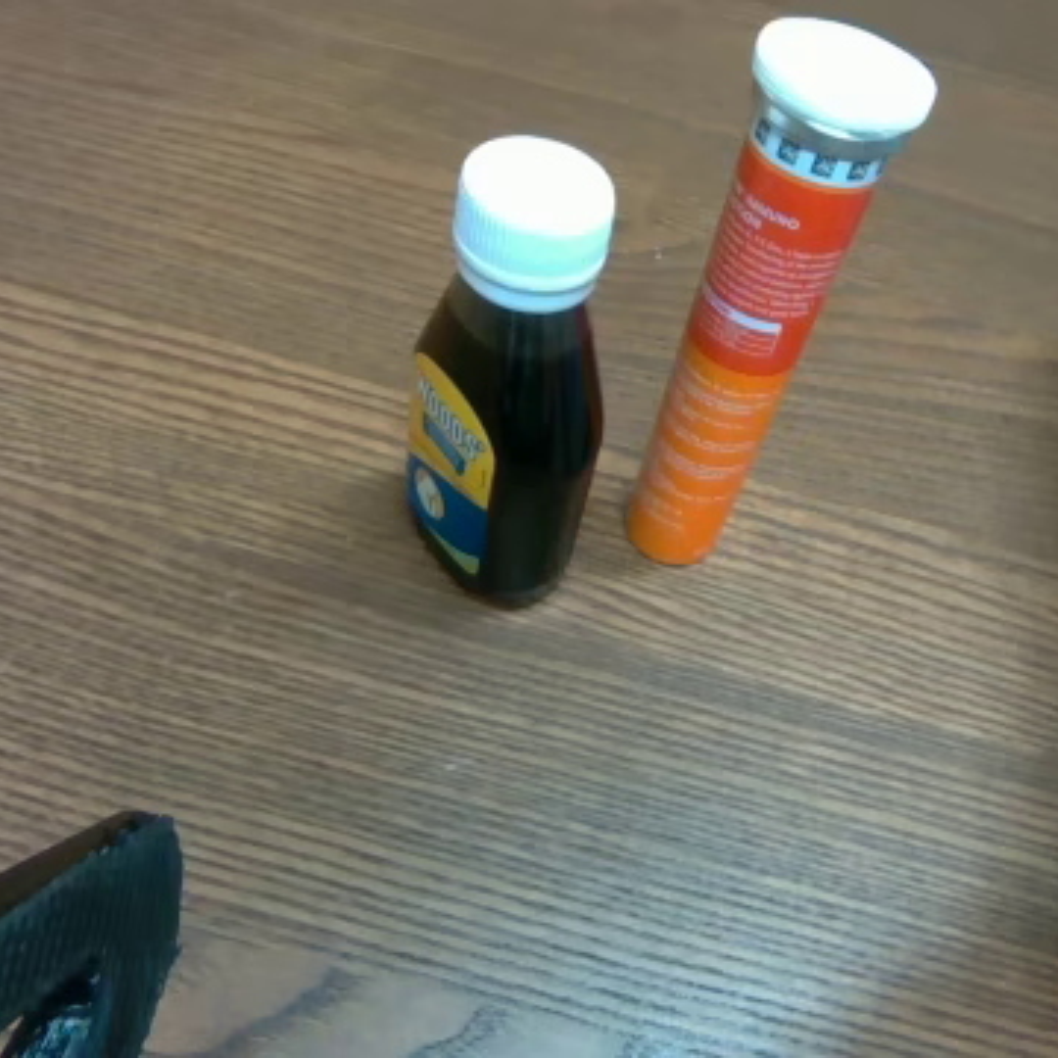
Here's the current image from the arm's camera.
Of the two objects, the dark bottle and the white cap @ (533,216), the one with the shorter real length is the white cap.
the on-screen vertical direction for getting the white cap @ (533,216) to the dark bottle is down
